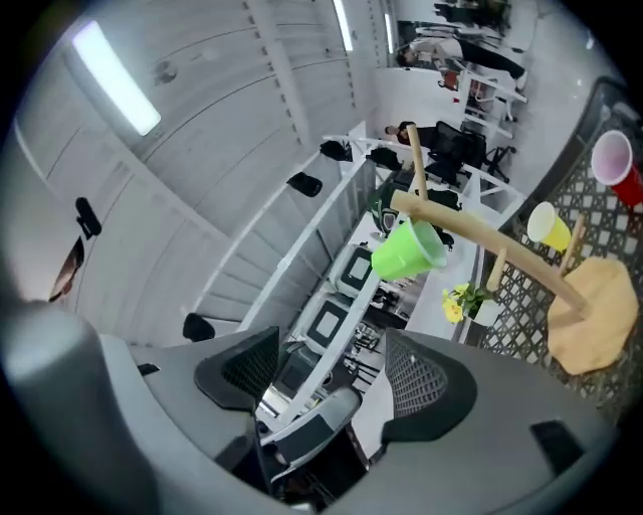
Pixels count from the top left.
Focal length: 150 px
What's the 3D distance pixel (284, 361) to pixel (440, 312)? About 83.9 cm.
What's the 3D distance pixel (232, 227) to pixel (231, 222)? About 6.9 cm.
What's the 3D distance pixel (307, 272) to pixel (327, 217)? About 40.5 cm.
